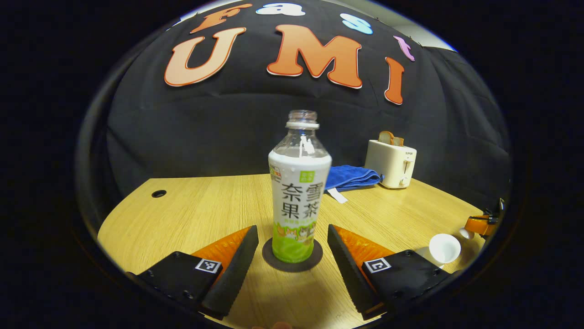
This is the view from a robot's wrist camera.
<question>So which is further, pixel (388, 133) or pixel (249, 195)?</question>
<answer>Pixel (388, 133)</answer>
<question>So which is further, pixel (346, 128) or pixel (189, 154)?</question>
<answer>Pixel (346, 128)</answer>
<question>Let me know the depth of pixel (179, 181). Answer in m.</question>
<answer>0.433 m</answer>
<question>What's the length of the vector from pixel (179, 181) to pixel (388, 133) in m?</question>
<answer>0.855 m</answer>
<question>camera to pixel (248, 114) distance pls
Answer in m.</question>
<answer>0.456 m</answer>
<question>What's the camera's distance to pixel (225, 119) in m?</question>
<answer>0.442 m</answer>
